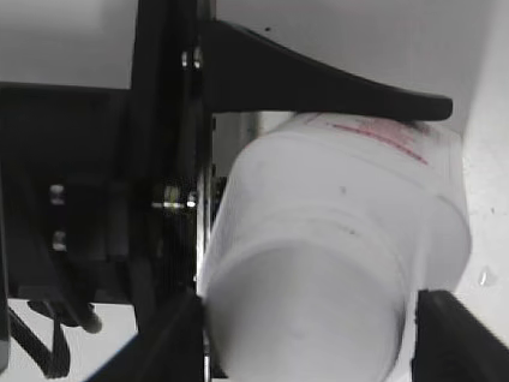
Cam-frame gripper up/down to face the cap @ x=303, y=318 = up
